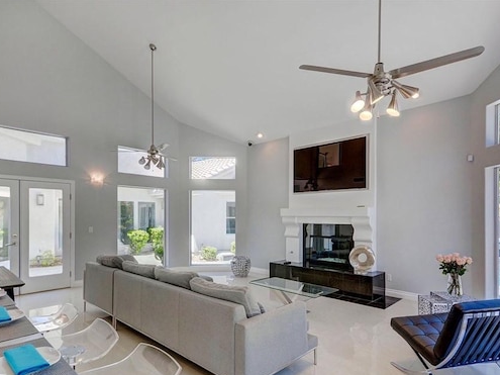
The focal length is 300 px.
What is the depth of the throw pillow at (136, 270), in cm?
341.3
